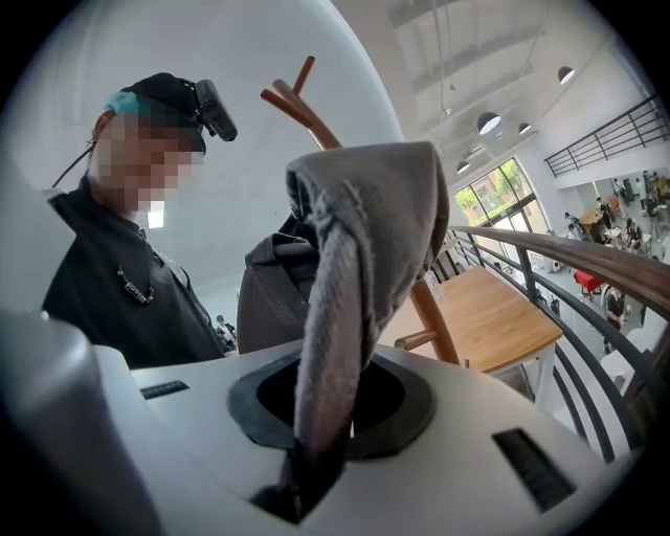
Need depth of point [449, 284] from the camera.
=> 44.2 inches
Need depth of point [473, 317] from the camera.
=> 24.2 inches
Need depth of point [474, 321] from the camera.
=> 23.0 inches
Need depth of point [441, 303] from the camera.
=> 37.4 inches
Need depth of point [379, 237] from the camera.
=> 2.8 inches
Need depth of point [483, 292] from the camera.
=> 28.6 inches
